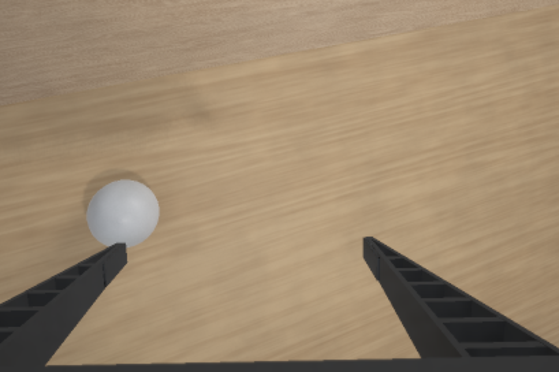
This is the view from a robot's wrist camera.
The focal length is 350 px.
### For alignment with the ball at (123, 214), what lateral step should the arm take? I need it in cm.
Approximately 10.2 cm to the left.

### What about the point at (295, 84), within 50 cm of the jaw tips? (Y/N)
Y

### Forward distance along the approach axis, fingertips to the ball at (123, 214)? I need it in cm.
12.2 cm.

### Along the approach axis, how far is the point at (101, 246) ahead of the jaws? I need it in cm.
The point at (101, 246): 16.4 cm.

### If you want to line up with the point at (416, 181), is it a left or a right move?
Right, I think.

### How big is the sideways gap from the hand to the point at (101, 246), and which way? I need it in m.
About 0.141 m to the left, I think.

